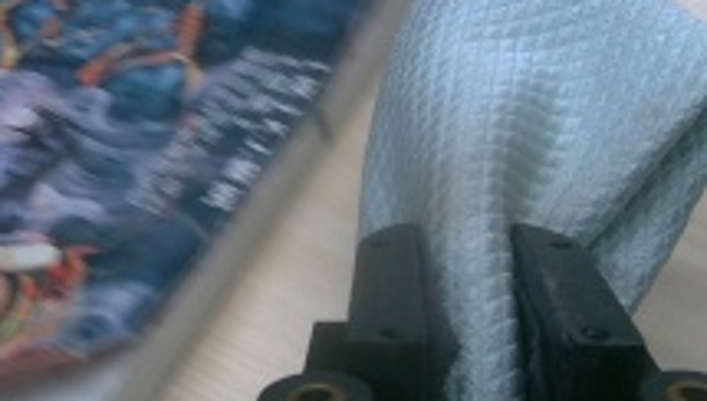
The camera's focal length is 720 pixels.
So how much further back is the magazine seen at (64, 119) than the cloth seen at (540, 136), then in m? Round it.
0.12 meters
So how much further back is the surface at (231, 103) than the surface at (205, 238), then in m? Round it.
0.03 meters
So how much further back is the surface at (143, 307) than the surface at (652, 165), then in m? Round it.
0.07 meters
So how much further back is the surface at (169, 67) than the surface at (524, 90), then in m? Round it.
0.13 meters
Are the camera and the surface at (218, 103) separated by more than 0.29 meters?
nope
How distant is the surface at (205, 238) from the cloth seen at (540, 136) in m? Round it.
0.11 meters
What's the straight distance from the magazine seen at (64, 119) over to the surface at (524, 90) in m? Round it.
0.16 meters
